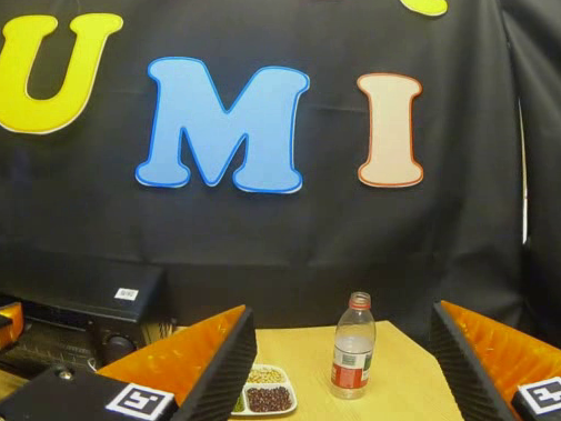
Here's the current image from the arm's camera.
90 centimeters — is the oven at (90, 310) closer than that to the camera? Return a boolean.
True
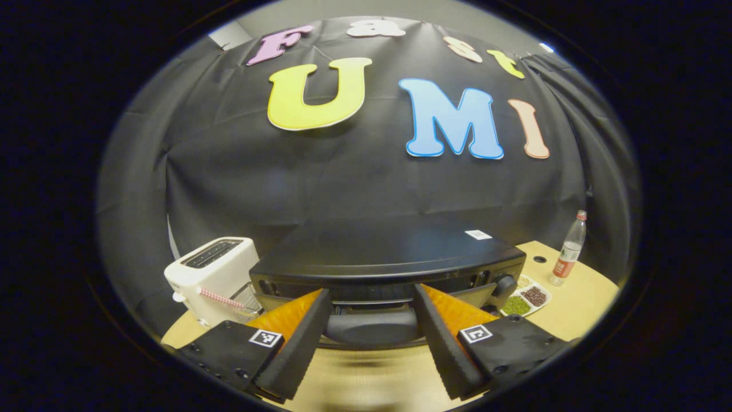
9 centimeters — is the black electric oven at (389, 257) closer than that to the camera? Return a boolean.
False
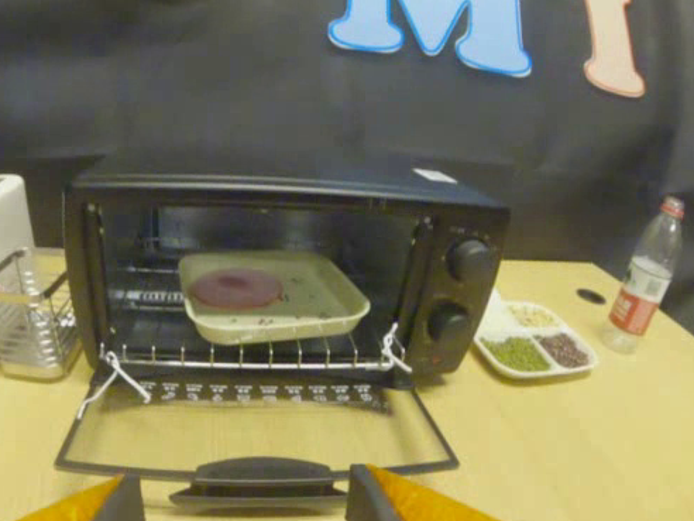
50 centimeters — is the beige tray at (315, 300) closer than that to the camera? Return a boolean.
True
